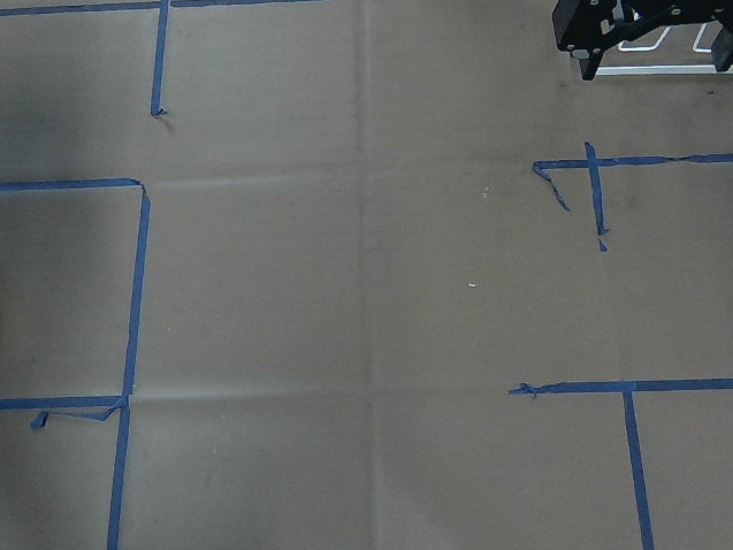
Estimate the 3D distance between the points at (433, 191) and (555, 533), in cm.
35.2
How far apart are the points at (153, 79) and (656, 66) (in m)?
0.581
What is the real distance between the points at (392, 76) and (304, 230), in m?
0.214
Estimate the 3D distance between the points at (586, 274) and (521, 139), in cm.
16.5
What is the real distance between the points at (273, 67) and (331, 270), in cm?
26.2
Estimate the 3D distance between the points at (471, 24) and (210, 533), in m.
0.617
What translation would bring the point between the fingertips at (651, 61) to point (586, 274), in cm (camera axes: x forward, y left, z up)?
25.9, -3.0, -17.9
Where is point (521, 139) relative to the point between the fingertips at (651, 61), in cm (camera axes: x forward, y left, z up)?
32.4, 2.2, -3.7
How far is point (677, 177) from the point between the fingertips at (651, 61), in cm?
33.7
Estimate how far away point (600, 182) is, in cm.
86.5
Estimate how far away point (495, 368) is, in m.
0.789
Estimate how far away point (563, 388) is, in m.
0.775
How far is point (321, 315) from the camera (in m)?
0.821
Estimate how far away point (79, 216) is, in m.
0.883
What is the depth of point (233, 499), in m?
0.753
